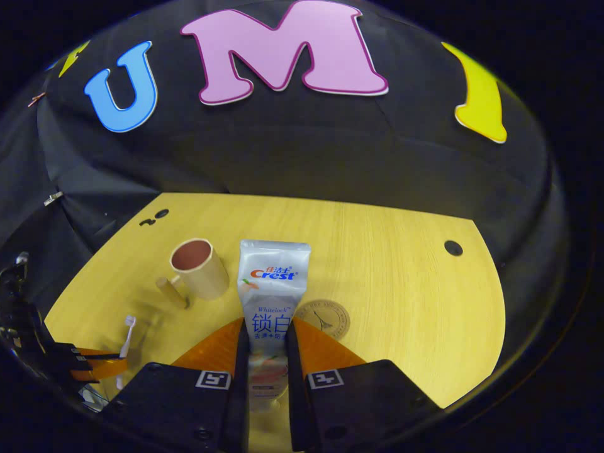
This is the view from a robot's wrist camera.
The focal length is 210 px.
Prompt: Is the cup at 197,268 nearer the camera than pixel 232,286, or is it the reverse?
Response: The cup at 197,268 sits closer.

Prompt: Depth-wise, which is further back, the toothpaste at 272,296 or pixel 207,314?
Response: Pixel 207,314 is deeper.

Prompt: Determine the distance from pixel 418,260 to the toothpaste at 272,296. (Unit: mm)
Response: approx 363 mm

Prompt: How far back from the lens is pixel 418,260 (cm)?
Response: Close to 36.2 cm.

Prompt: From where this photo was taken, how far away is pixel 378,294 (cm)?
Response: Close to 31.0 cm.

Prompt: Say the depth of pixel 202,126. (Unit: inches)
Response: 14.5 in from the camera.

